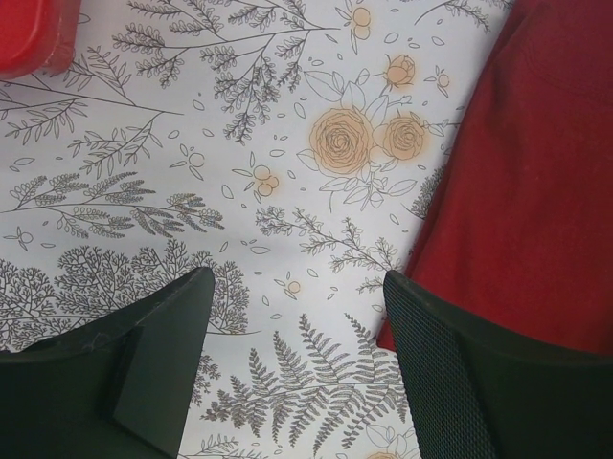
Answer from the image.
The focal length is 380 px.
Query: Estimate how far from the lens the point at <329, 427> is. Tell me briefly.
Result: Roughly 25.2 centimetres from the viewpoint.
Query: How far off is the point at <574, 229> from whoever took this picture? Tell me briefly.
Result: It's about 25.4 centimetres away.
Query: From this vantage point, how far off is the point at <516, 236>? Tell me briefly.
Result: 24.9 centimetres.
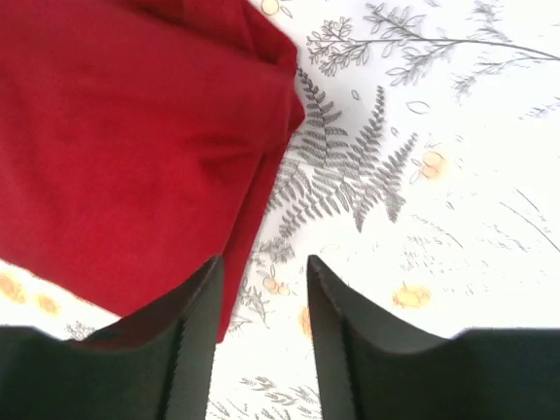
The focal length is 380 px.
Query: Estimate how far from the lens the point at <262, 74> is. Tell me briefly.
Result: Roughly 17.5 centimetres from the viewpoint.
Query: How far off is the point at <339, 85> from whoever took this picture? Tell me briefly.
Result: It's about 18.4 centimetres away.
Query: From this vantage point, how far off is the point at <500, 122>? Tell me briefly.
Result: 17.3 centimetres.
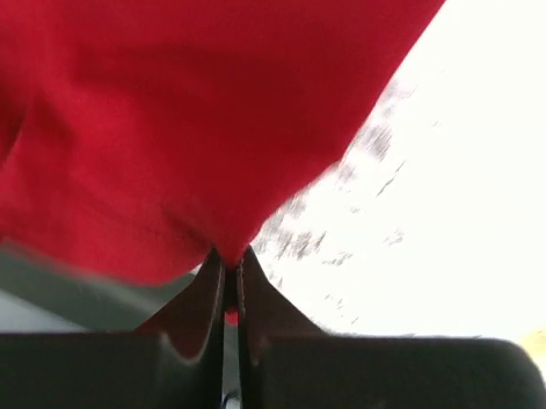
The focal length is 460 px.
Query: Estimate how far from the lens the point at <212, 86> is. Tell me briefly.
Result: Roughly 16.7 centimetres from the viewpoint.
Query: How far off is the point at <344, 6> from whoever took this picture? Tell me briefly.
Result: It's about 14.4 centimetres away.
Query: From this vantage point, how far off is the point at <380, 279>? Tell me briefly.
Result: 23.2 centimetres.
